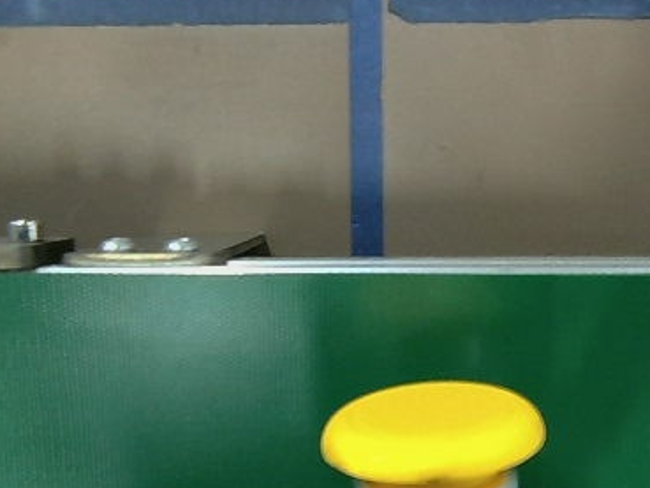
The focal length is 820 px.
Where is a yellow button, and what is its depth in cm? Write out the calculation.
Location: (439, 434)
Edge pixels: (321, 444), (544, 431)
Size in the image = sqrt((544 - 321)^2 + (444 - 431)^2) = 223 px
Real size: about 4.2 cm
Distance = focal length * real size / size in the image = 820 * 4.2 / 223 = 15.4 cm
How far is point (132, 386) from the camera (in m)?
0.187
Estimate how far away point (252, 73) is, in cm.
24.4
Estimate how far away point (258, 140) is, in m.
0.247
